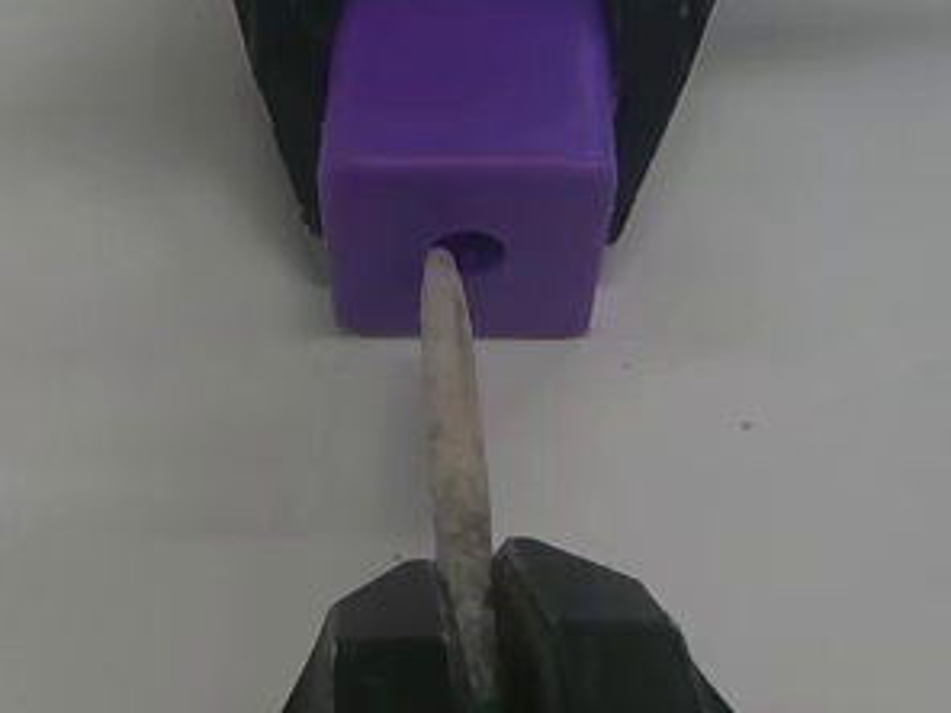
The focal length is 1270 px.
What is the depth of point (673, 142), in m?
0.15
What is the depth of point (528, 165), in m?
0.12
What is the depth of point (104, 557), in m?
0.13
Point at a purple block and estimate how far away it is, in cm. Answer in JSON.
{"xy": [470, 126], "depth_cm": 12.1}
